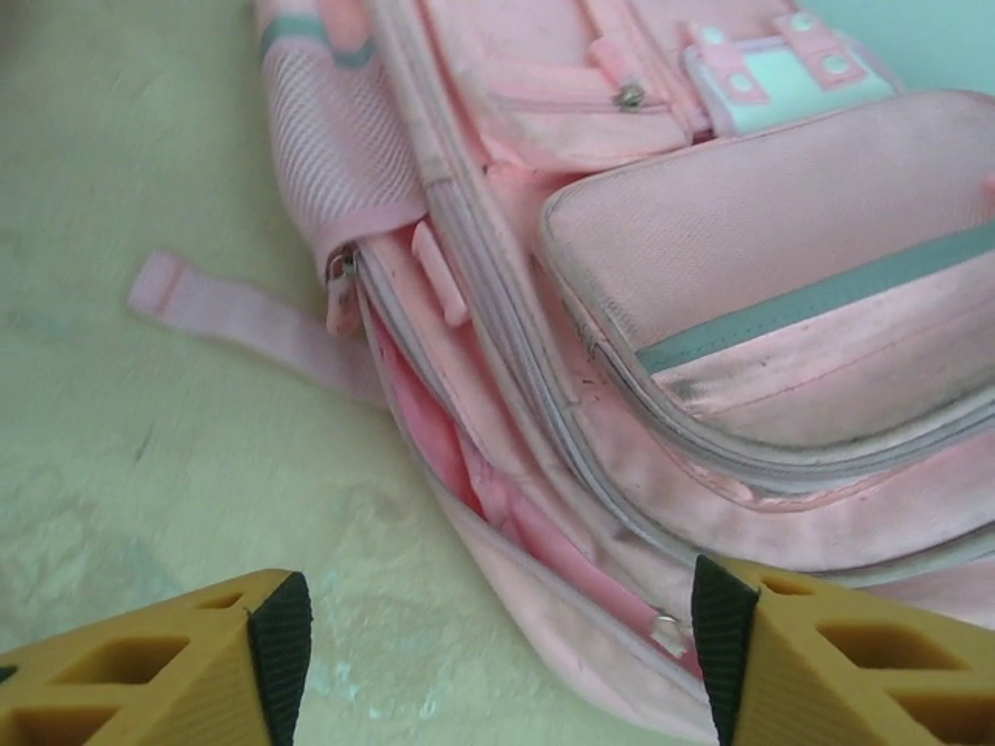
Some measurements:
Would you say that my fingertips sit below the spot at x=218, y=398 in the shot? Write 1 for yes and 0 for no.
1
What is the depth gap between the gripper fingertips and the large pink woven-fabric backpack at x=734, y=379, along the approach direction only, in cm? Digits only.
9.5
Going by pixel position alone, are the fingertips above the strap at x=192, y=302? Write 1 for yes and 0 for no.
0
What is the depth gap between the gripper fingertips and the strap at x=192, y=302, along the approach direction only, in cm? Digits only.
15.4
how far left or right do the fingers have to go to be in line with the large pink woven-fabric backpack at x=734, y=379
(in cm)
6.9 to the right
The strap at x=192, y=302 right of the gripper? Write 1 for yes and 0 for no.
0
